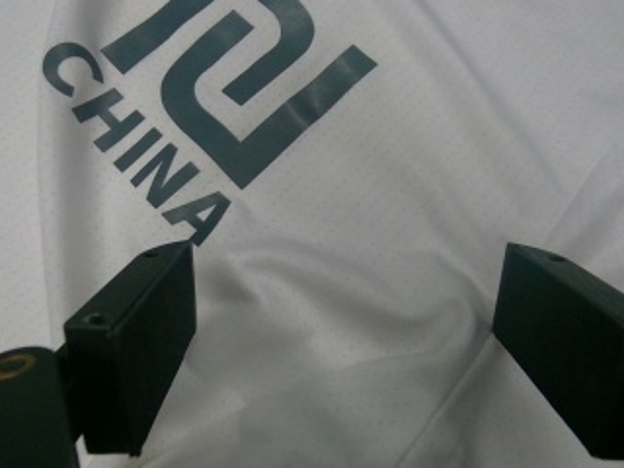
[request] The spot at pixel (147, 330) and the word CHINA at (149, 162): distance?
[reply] My estimate is 10.5 cm.
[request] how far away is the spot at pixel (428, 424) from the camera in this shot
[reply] It's about 13.5 cm away.
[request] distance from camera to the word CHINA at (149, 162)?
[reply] Around 17.0 cm.
